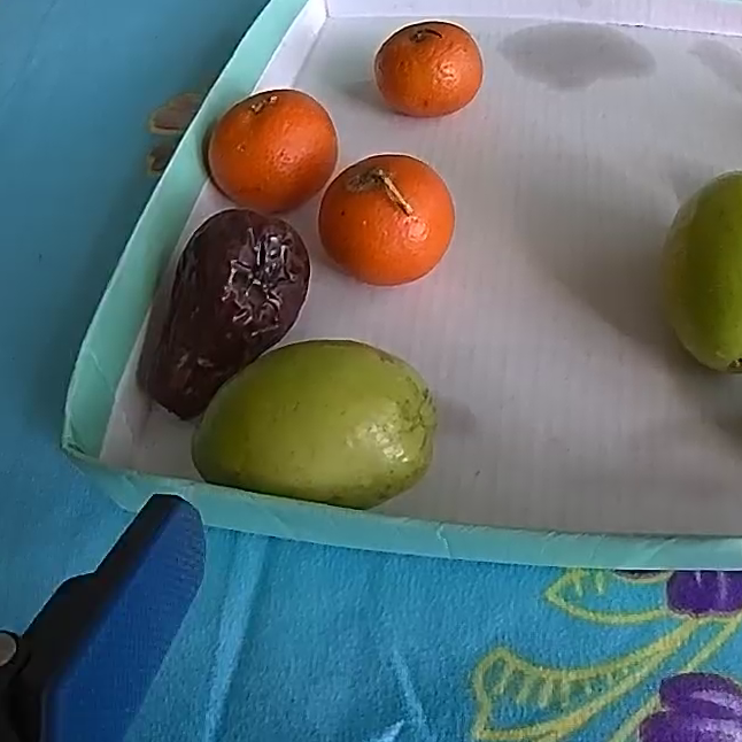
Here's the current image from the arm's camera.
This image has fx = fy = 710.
Would you be wrong to say the dark wrinkled date is in neither the centre nor the right of the picture?
1: yes
2: no
=> 2
Sliding the dark wrinkled date straight sideways out of the frame, which way is the longer trip, right or left?
1: right
2: left
=> 1
Taking image rows numbered from the bottom, is the row of the dark wrinkled date minus the row of the green mango positive or negative?
1: positive
2: negative
=> 1
Does a rightward nudge carry the teal-rimmed white tray at 154,277 away from the centre or toward the centre of the image?
1: toward the centre
2: away from the centre
=> 1
